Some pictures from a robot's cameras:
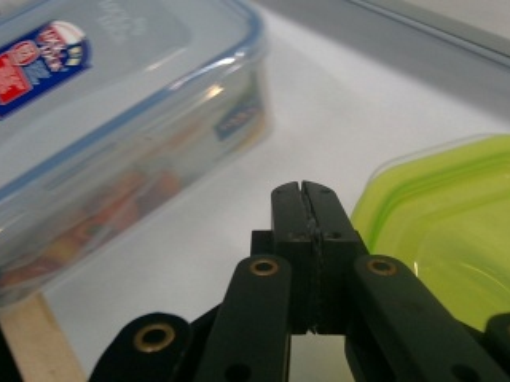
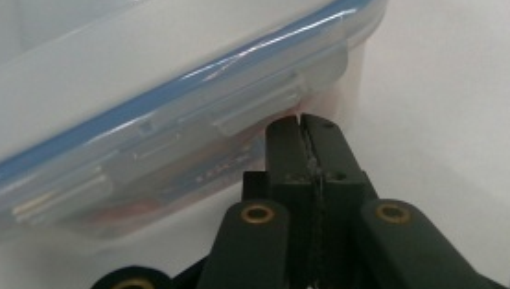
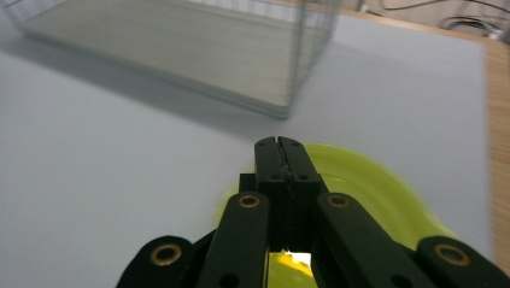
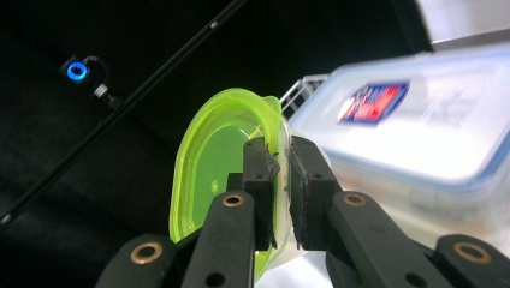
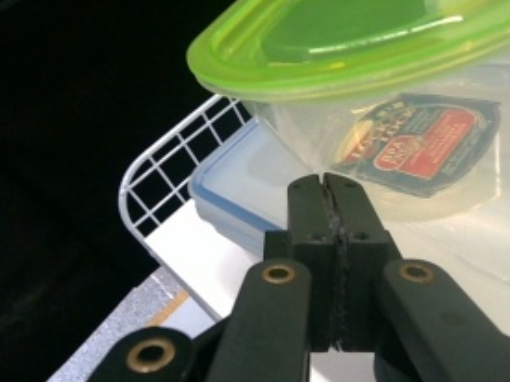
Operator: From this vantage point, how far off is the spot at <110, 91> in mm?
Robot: ~1131 mm.
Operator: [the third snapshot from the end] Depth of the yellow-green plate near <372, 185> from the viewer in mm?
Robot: ~208 mm.
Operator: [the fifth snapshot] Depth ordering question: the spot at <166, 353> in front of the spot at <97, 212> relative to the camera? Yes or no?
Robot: Yes.
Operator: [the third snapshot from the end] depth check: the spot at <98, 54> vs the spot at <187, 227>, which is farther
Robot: The spot at <98, 54>.
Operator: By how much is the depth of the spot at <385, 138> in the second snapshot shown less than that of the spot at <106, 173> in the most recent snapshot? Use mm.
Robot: 1064 mm.
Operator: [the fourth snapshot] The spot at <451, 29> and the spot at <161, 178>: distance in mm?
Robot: ~1794 mm.
